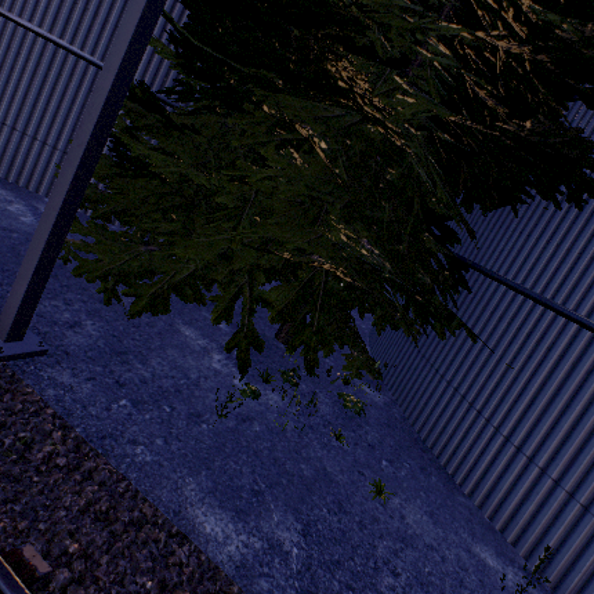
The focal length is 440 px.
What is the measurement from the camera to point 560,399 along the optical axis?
17.6ft

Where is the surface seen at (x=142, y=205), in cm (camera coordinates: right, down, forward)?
(-254, -155, 745)

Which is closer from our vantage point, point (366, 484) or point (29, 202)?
point (366, 484)

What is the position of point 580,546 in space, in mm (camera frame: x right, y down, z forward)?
(3146, 2740, 4846)

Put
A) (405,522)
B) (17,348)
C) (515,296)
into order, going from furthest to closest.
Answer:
(515,296) → (405,522) → (17,348)

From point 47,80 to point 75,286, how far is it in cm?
480

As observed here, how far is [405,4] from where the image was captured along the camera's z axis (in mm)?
5311

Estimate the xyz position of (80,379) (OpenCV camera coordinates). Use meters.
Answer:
(-2.08, 0.78, 4.49)

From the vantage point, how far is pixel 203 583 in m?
3.06

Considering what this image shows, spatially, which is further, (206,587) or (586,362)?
(586,362)

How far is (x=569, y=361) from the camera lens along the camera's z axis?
17.7 feet

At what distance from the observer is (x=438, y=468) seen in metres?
6.38

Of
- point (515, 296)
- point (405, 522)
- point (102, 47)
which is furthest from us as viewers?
point (102, 47)

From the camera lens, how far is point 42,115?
857 cm

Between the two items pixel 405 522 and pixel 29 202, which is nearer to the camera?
pixel 405 522

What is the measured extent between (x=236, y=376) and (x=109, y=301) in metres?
1.87

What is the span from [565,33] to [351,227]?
134 inches

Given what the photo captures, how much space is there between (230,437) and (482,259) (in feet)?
16.6

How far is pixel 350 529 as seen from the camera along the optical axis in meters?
4.32

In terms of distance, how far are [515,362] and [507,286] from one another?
1194 mm

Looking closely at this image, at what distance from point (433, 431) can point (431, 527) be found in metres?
2.07

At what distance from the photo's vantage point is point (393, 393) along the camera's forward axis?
8.22 m

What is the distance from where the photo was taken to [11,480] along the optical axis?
9.85 feet
